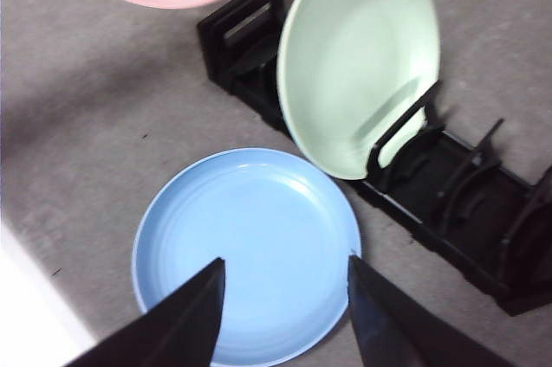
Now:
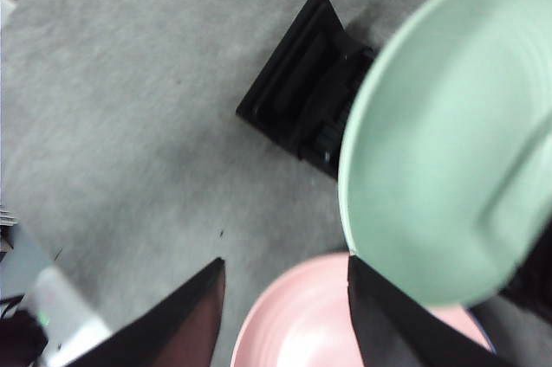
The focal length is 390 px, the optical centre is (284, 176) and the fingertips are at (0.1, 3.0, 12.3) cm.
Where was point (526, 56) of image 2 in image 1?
[398, 32]
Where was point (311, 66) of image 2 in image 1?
[257, 25]
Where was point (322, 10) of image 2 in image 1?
out of view
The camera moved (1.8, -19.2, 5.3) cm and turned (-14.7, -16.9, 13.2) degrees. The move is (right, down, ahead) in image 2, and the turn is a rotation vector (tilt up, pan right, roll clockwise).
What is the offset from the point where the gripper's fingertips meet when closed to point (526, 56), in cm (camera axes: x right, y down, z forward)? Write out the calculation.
Match in image 1: (398, 32)
Lens distortion: small
Without the rotation = (398, 32) rotated by (14.7, 16.9, -13.2) degrees = (508, -177)
Shift in y = -177 - 56 = -233 px
Pixels from centre = -177 - 176 = -353 px
Depth = (focal length * move down - pixels from centre * move ahead) / shift = (390 * (-19.2) - (-353) * 5.3) / (-233) = (-7488 - (-1870.9)) / (-233) = -5617.1 / (-233) = 24.1 cm
Right of the camera = (x - centre x) * depth / focal length = (526 - 284) * 24.1 / 390 = 15.0 cm
Down from the camera = (y - centre y) * depth / focal length = (56 - 176) * 24.1 / 390 = -7.4 cm
From the fingertips = (right, down, depth) - fingertips = (15.0, -7.4, 24.1) - (0.1, 3.0, 12.3) = (14.9, -10.4, 11.8) cm
Between the fingers? no
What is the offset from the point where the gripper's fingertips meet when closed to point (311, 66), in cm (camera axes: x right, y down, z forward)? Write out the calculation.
Match in image 1: (257, 25)
Lens distortion: small
Without the rotation = (257, 25) rotated by (14.7, 16.9, -13.2) degrees = (325, -110)
Shift in y = -110 - 66 = -176 px
Pixels from centre = -110 - 176 = -286 px
Depth = (focal length * move down - pixels from centre * move ahead) / shift = (390 * (-19.2) - (-286) * 5.3) / (-176) = (-7488 - (-1515.8)) / (-176) = -5972.2 / (-176) = 33.9 cm
Right of the camera = (x - centre x) * depth / focal length = (311 - 284) * 33.9 / 390 = 2.3 cm
Down from the camera = (y - centre y) * depth / focal length = (66 - 176) * 33.9 / 390 = -9.6 cm
From the fingertips = (right, down, depth) - fingertips = (2.3, -9.6, 33.9) - (0.1, 3.0, 12.3) = (2.2, -12.6, 21.6) cm
Between the fingers? no
